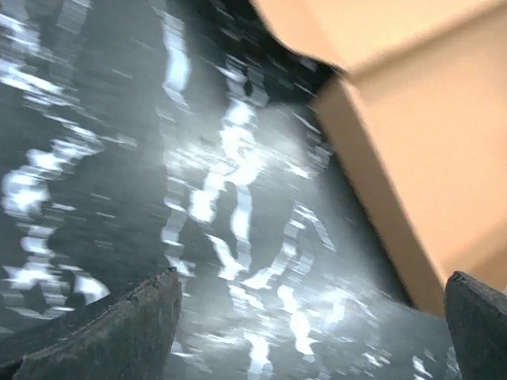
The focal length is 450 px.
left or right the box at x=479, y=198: Right.
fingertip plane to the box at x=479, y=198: 17.8 cm.
